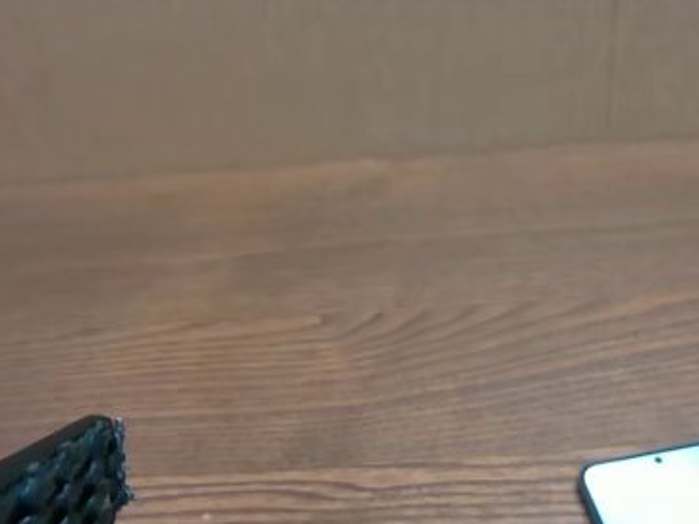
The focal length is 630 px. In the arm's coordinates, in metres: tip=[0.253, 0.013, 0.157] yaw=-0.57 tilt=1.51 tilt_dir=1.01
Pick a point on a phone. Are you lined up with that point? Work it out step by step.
Phone: at (671, 497)
Where the gripper would land if it went straight down: below the picture
Offset right in the picture ≈ 0.096 m
Offset up in the picture ≈ 0.110 m
Picture right, in the arm's axes = (cos(yaw), sin(yaw)) = (cos(-0.57), sin(-0.57)) = (0.842, -0.540)
Picture up, in the arm's axes = (-sin(yaw), cos(yaw)) = (0.540, 0.842)
Move = offset right × picture right + offset up × picture up = 0.096 × (0.842, -0.540) + 0.110 × (0.540, 0.842) = (0.140, 0.041) m
Goal = tip + move = (0.253, 0.013) + (0.140, 0.041) = (0.393, 0.054) m
Distance to move = √(0.140² + 0.041²) = 0.146 m
Lined up (within 0.02 m)? 0.146 ≥ 0.02, so no
